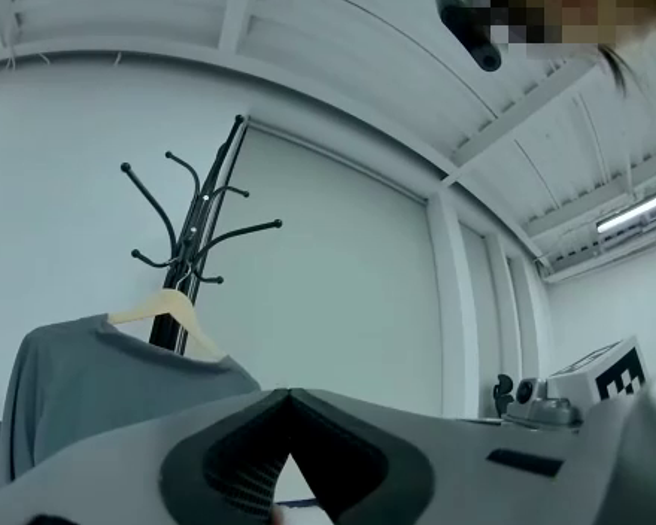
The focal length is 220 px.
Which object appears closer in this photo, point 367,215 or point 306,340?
point 306,340

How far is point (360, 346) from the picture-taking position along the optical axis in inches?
45.02

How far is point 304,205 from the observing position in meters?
1.290

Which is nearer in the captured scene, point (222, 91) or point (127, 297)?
point (127, 297)

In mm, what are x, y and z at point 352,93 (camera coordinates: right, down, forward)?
(214, -1210, 1449)

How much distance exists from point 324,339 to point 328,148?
1284 mm

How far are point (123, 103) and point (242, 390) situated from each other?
1.501m

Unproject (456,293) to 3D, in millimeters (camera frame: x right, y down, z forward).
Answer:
(920, 201, 1531)

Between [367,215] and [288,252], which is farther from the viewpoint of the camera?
[367,215]

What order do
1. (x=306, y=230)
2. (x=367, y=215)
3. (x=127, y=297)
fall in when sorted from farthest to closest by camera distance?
(x=367, y=215) → (x=306, y=230) → (x=127, y=297)

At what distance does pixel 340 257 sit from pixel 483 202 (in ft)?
5.979

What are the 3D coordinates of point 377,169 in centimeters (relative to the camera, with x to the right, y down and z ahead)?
(39.7, -72.0, 171.4)

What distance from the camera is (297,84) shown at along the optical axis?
3.989 feet

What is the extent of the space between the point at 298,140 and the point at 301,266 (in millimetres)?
906

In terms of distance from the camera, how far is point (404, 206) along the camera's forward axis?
181.2 centimetres

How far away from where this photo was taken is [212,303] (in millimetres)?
848

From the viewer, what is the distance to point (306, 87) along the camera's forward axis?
4.071ft

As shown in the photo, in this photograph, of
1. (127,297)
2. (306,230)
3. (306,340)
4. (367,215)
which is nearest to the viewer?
(127,297)

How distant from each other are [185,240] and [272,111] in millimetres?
1238

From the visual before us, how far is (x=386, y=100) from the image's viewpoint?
1495mm

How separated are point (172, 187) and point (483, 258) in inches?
108.53

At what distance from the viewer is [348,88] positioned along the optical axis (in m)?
1.417

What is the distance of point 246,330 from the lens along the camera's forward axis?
0.883m
